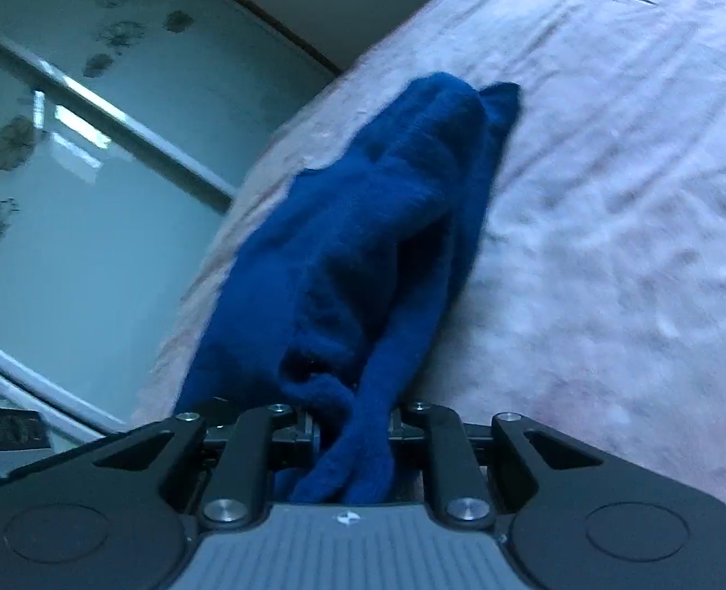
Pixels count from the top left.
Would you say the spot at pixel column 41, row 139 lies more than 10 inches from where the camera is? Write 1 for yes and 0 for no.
1
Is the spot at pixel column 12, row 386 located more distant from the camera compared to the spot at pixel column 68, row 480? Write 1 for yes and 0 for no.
1
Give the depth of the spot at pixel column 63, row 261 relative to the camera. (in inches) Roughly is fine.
31
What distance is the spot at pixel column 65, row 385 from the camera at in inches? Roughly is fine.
29
